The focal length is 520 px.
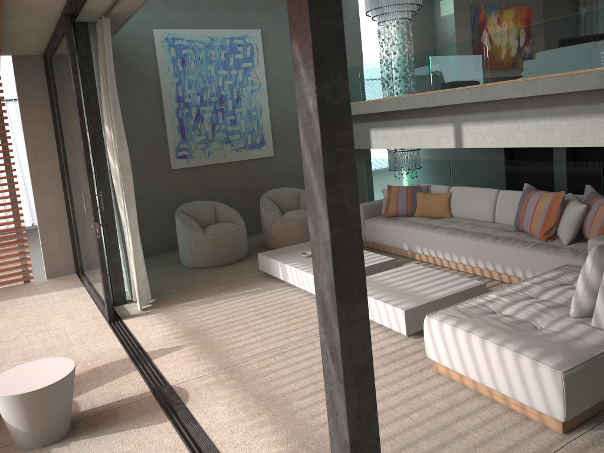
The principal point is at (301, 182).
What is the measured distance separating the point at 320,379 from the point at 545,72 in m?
4.05

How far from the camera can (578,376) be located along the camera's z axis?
8.70 feet

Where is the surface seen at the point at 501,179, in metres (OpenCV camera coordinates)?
(2.66, -0.04, 6.96)

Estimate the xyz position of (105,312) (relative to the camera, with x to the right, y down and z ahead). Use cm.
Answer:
(-193, 127, 512)

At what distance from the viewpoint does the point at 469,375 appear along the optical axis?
3139 mm

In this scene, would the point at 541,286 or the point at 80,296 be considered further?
the point at 80,296

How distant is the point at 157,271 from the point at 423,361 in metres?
4.19

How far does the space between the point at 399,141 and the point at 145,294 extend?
433 cm

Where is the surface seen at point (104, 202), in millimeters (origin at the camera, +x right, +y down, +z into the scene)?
(-2051, 206, 5418)

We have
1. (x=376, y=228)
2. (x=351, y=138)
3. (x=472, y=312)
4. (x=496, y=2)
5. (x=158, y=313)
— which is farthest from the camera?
(x=496, y=2)

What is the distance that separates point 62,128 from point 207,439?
4559mm

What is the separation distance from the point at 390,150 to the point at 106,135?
5478mm

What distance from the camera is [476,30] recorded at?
33.2 feet

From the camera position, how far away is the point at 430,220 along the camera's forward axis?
249 inches

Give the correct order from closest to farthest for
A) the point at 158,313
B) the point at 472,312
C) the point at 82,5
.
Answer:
the point at 472,312, the point at 82,5, the point at 158,313

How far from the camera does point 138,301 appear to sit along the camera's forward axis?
527cm

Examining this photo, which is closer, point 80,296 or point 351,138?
point 351,138

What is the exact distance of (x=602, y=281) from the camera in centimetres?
297

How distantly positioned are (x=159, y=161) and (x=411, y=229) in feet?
12.6

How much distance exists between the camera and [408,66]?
7.33 m

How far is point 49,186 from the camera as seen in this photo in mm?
6987

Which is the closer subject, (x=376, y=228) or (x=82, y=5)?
(x=82, y=5)

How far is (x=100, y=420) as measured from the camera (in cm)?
333
